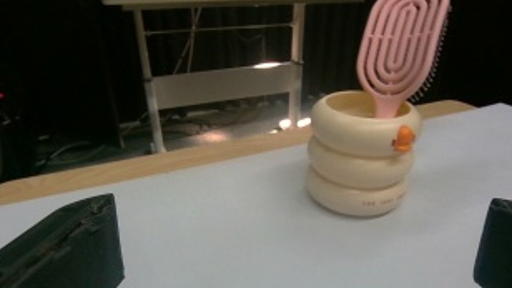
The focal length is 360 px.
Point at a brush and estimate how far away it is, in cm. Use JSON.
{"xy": [401, 45], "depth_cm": 31.6}
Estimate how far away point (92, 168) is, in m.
0.470
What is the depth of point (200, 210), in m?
0.359
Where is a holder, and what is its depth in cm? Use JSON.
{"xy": [361, 153], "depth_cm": 30.9}
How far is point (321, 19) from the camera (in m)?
2.218
